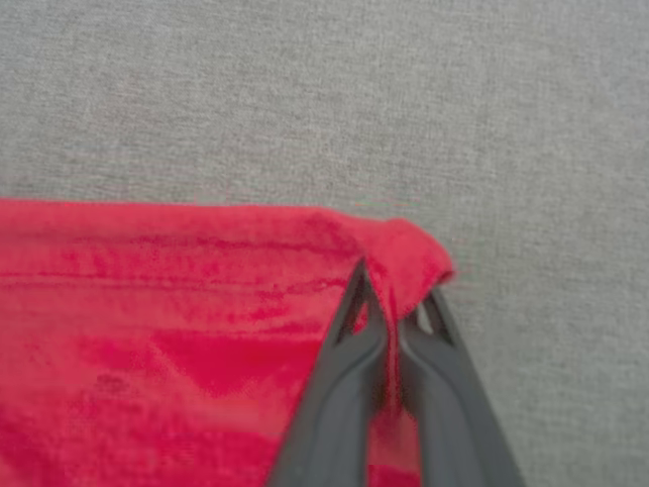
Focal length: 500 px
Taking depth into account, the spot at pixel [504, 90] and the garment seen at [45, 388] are 0.207 m apart.
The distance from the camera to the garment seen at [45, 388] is 0.183 m.
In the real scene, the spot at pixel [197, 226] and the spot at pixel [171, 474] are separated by 0.084 m, point to point.
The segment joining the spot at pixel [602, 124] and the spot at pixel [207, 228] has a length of 0.162 m.
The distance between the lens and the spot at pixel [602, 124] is 0.192 m.
